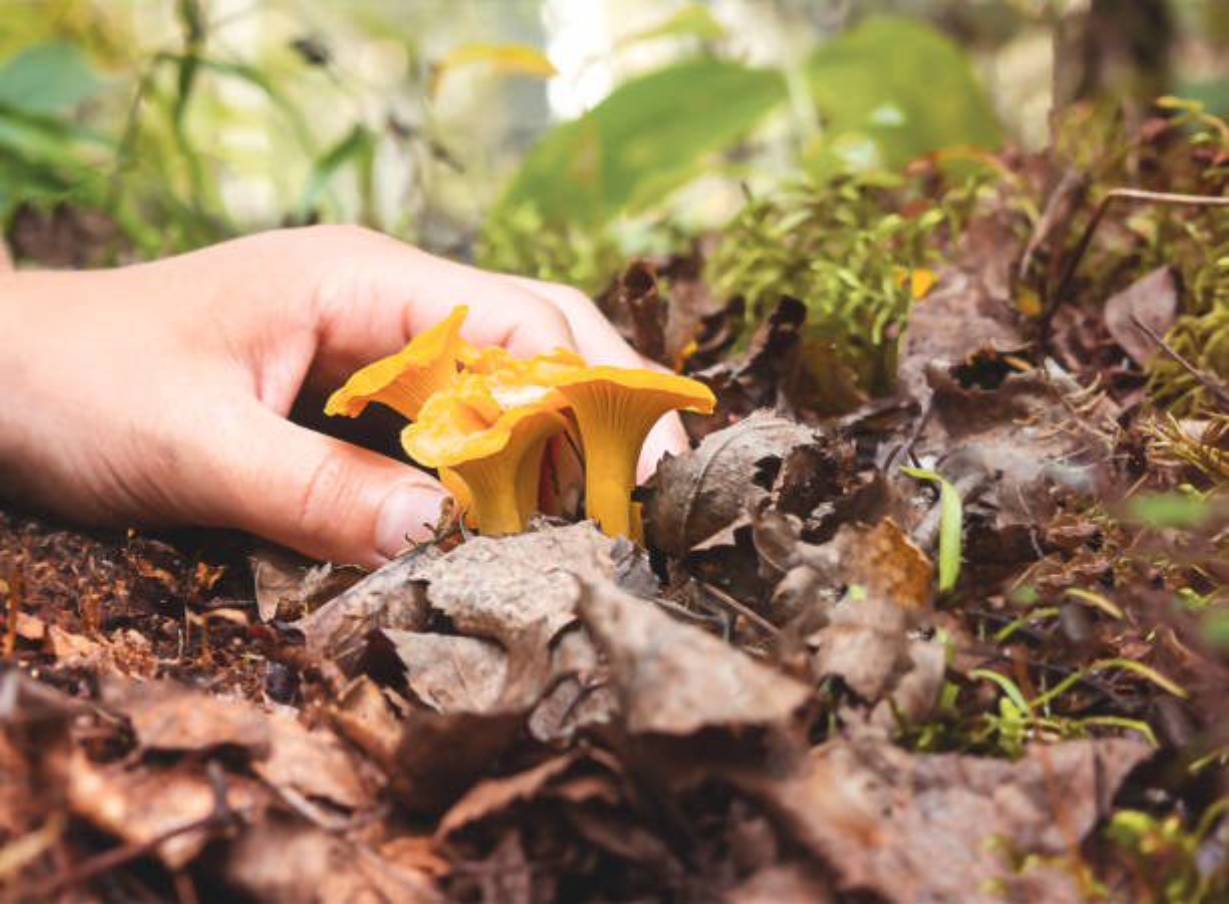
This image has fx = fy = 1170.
Query: Distance, the cluster of mushrooms located at (519,420) to the spot at (31,762)? A rough figure will do.
Result: Approx. 5 inches.
Query: distance camera the spot at (91,450)
A rough figure will do.
Result: Approx. 12 inches.
Query: What is the depth value of the cluster of mushrooms located at (519,420)? A rough figure will do.
Result: Approx. 10 inches.
Query: From where this photo was taken, how far away is the decayed leaf fragment located at (681,669)? A rough figure will do.
Result: Approx. 8 inches.
Query: How far from the spot at (91,450) is the decayed leaf fragment located at (681,669)? A rough figure will do.
Result: Approx. 8 inches.
Query: How far is the spot at (77,491) away from the spot at (227,573)? A rough figure will do.
Result: Approx. 2 inches.
Query: Is the spot at (31,762) farther from the camera than the spot at (77,491), or is it the other way around?
Result: The spot at (77,491).
